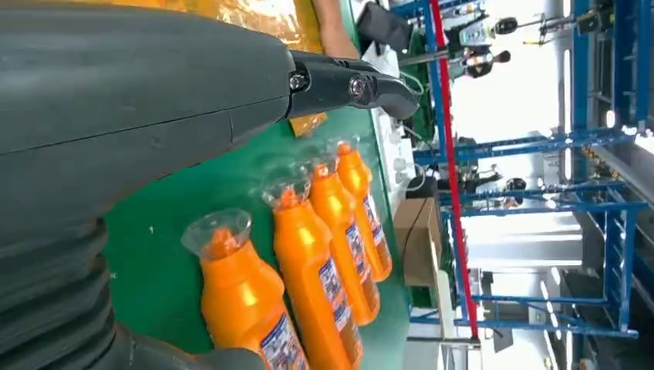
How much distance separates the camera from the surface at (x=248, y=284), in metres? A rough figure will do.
Close to 0.29 metres.
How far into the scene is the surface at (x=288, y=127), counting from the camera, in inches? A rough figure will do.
I'd estimate 19 inches.
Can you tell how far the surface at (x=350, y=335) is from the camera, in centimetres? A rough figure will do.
Its depth is about 45 centimetres.
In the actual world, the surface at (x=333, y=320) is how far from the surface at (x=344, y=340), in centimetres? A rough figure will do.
The distance is about 4 centimetres.
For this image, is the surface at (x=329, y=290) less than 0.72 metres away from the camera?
yes
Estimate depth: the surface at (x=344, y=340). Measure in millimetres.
The depth is 439 millimetres.
